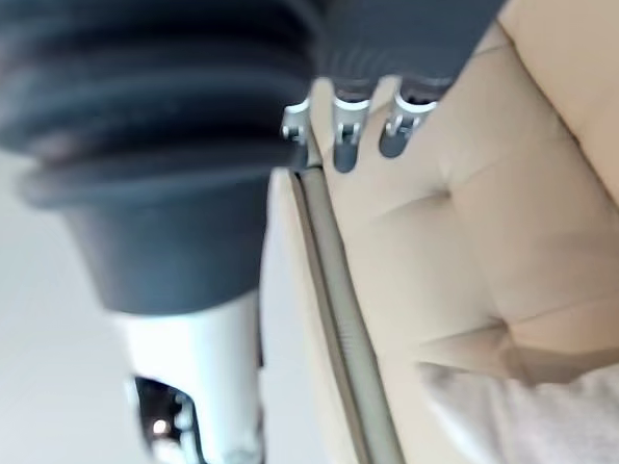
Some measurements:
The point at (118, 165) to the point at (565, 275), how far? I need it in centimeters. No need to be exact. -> I get 46 centimeters.
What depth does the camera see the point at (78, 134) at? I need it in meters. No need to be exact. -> Roughly 0.06 meters from the viewpoint.
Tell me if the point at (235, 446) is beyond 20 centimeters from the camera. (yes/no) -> No.
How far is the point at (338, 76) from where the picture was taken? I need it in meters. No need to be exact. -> Estimated at 0.08 meters.
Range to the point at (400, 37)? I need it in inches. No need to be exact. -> Estimated at 3 inches.
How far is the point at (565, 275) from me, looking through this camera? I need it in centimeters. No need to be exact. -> I'd say 37 centimeters.
